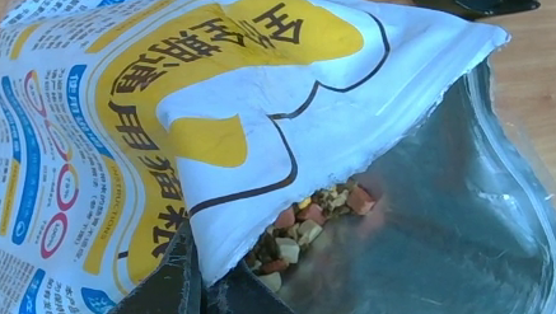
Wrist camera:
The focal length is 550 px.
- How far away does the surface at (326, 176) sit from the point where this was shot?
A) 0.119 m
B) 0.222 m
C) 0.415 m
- A
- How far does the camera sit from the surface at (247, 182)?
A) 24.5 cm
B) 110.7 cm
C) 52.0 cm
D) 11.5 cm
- D
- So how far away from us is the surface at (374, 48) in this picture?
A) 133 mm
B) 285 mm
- A
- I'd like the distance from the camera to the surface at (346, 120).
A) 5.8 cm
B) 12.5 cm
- B
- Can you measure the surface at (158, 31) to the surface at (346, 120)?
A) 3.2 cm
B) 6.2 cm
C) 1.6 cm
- B
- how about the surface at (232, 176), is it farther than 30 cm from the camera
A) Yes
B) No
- B
